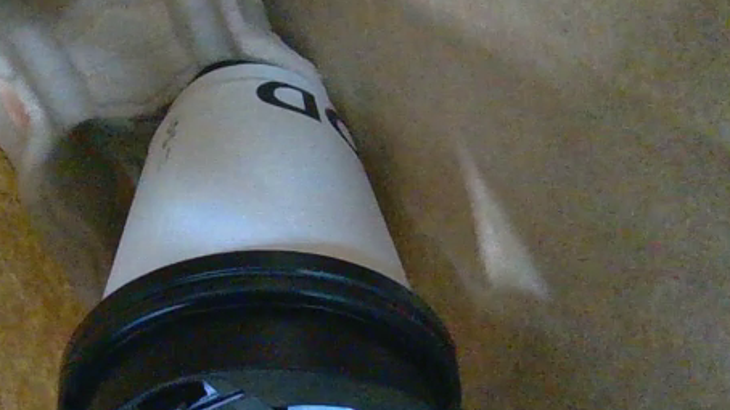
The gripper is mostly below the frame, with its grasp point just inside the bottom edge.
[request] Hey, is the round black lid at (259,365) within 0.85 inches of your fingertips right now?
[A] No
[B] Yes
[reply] A
